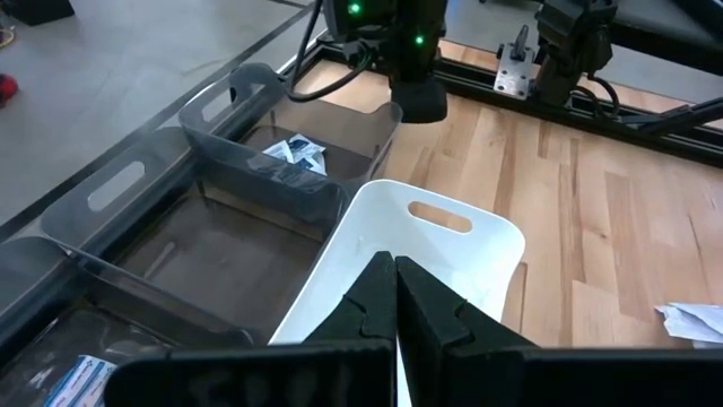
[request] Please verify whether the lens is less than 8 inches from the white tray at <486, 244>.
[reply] No
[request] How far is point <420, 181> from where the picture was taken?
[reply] The depth is 17.1 inches.
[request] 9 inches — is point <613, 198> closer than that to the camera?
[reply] No
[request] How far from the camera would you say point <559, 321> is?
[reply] 12.9 inches.
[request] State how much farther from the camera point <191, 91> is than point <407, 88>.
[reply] By about 64.5 inches.
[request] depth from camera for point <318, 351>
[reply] Point <318, 351> sits about 1.4 inches away.
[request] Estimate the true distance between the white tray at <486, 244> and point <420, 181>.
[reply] Roughly 5.6 inches.
